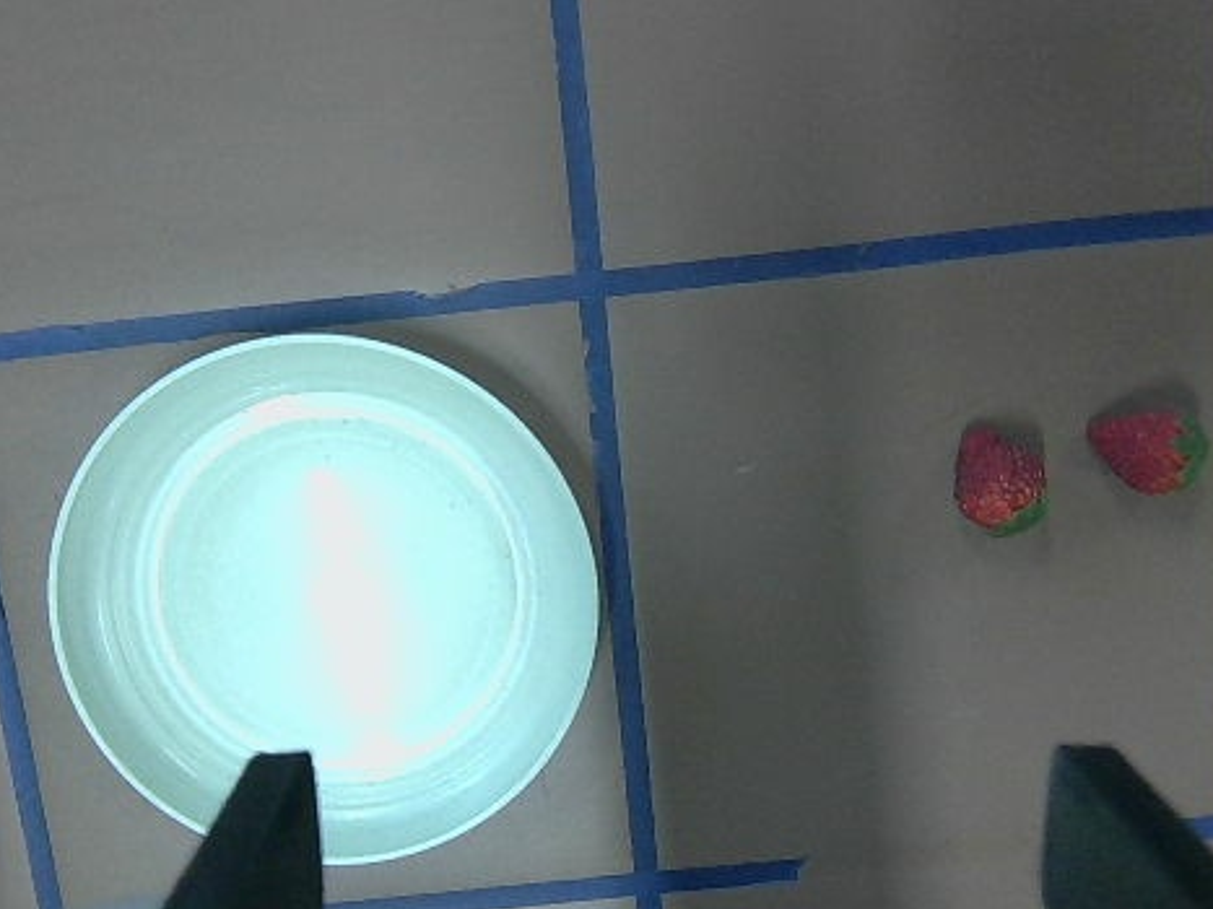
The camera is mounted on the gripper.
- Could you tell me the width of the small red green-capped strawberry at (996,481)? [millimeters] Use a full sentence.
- The span of the small red green-capped strawberry at (996,481) from edge to edge is 30 mm.
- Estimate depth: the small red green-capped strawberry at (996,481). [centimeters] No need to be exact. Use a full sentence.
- The small red green-capped strawberry at (996,481) sits 43 cm from the camera.
